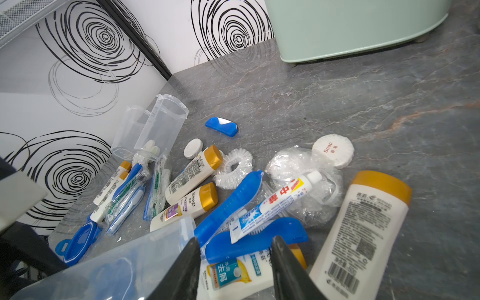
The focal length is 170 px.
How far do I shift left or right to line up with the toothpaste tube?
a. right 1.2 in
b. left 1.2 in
a
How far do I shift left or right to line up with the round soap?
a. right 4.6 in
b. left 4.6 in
a
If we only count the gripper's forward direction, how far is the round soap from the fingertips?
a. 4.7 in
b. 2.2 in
a
